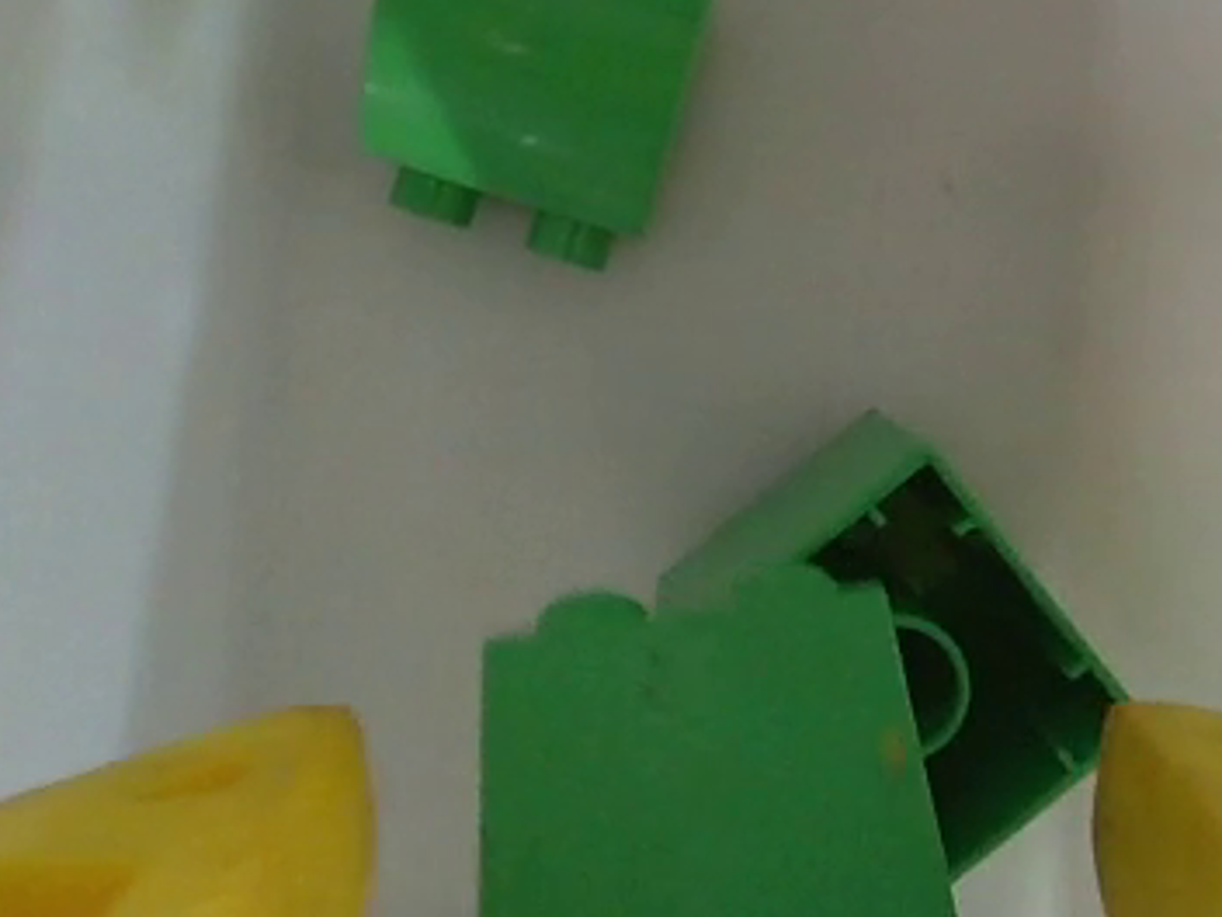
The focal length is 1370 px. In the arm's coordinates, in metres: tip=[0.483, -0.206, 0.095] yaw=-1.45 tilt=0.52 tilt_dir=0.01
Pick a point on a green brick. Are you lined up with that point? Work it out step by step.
Green brick: at (713, 852)
Going straight down, the gripper lands at: (731, 780)
Gap right in the picture ~ -0.002 m
Gap up in the picture ~ 0.001 m
Picture right, in the arm's axes = (cos(yaw), sin(yaw)) = (cos(-1.45), sin(-1.45)) = (0.121, -0.993)
Picture up, in the arm's axes = (-sin(yaw), cos(yaw)) = (0.993, 0.121)
Move = gap right * picture right + gap up * picture up = -0.002 * (0.121, -0.993) + 0.001 * (0.993, 0.121) = (0.001, 0.002) m
Goal = tip + move = (0.483, -0.206) + (0.001, 0.002) = (0.484, -0.204) m
Length of the move = sqrt(0.001**2 + 0.002**2) = 0.002 m
Lined up (within 0.02 m)? 0.002 < 0.02, so yes
